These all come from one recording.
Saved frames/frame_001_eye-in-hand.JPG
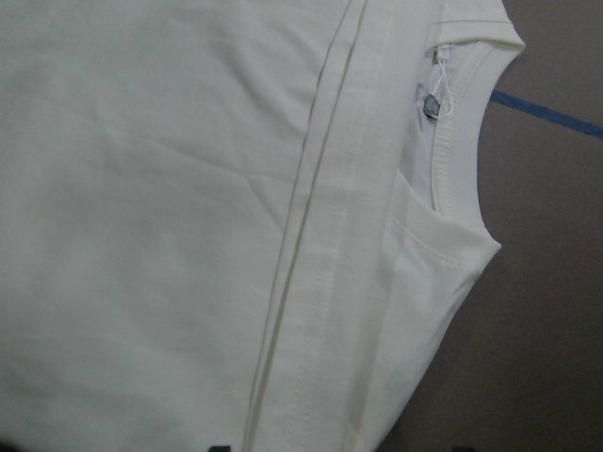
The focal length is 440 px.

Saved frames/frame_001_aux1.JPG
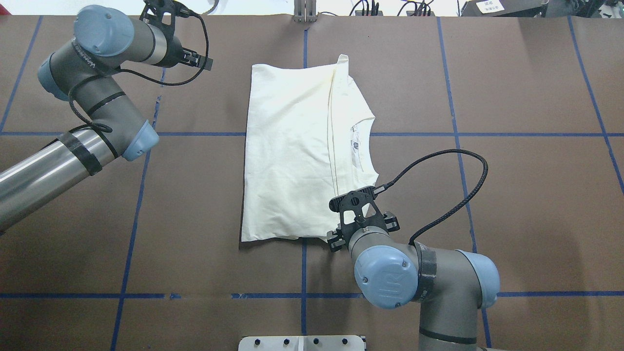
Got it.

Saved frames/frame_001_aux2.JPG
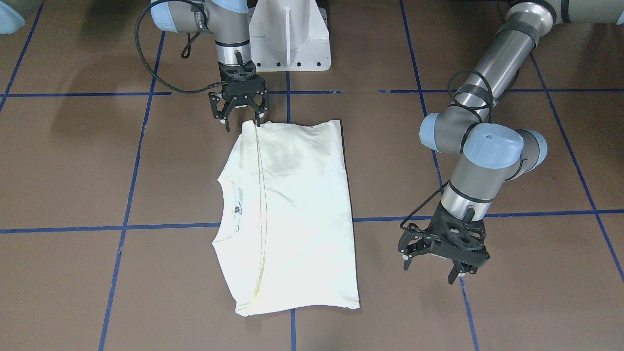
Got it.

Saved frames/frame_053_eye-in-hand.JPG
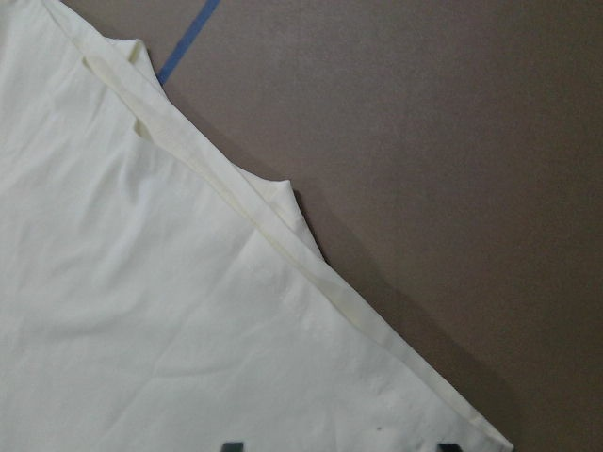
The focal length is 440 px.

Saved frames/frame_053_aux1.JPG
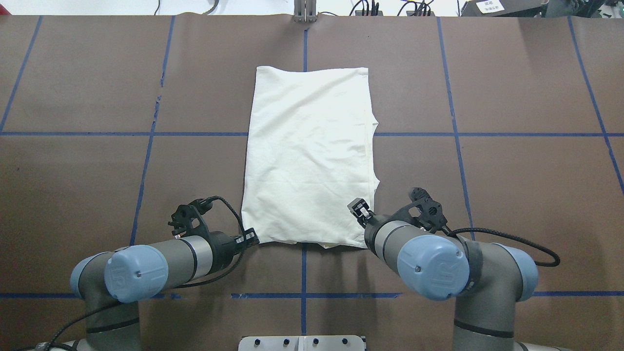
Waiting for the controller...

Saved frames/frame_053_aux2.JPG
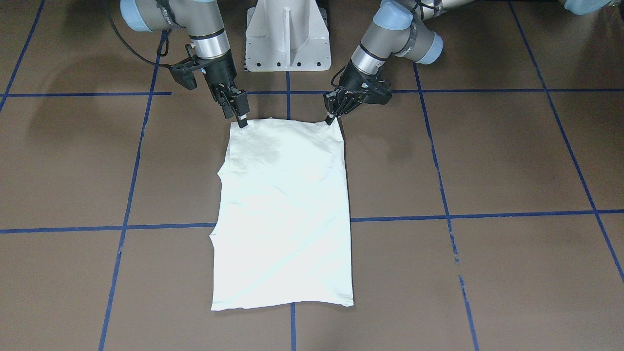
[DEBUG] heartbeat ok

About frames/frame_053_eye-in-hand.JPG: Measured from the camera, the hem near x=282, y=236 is 239 mm away.
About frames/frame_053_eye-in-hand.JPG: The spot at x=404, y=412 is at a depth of 202 mm.
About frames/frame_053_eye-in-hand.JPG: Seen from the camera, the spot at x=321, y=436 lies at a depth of 215 mm.
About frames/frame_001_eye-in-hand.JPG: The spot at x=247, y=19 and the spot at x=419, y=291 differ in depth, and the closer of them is the spot at x=419, y=291.
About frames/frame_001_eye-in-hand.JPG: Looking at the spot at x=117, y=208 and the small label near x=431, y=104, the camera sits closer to the spot at x=117, y=208.
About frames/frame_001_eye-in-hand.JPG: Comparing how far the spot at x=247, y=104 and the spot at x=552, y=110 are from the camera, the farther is the spot at x=552, y=110.
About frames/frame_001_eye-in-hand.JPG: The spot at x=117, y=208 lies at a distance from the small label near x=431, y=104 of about 195 mm.
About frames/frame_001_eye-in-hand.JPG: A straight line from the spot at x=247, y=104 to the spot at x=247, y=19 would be 65 mm long.
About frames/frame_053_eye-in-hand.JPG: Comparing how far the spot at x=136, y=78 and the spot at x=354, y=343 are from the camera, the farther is the spot at x=136, y=78.
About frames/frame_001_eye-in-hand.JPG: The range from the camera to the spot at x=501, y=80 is 301 mm.
